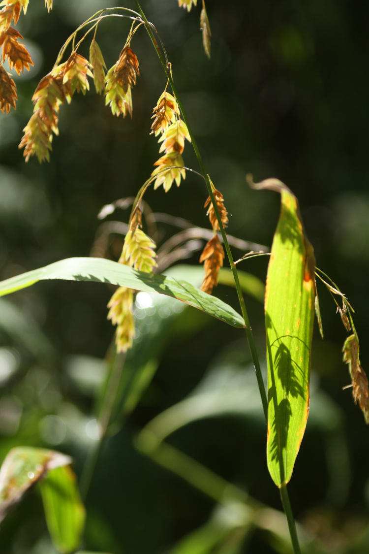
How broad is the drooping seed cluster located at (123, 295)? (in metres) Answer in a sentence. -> Width-wise, the drooping seed cluster located at (123, 295) comes in at 0.014 m.
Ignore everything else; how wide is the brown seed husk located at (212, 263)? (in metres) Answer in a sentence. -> The estimated width of the brown seed husk located at (212, 263) is 0.010 m.
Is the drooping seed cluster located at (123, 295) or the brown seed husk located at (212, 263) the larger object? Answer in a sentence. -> In the comparison of the brown seed husk located at (212, 263) and the drooping seed cluster located at (123, 295), the larger is the drooping seed cluster.
